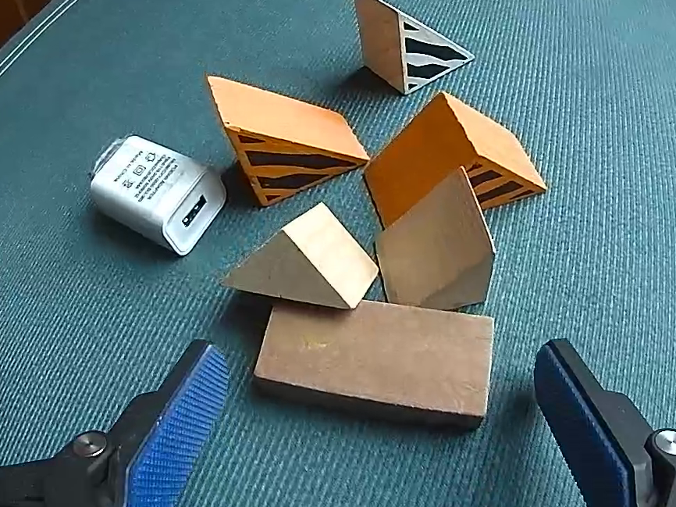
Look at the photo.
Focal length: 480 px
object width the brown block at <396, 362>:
2.9 cm
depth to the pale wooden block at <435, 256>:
13.1 cm
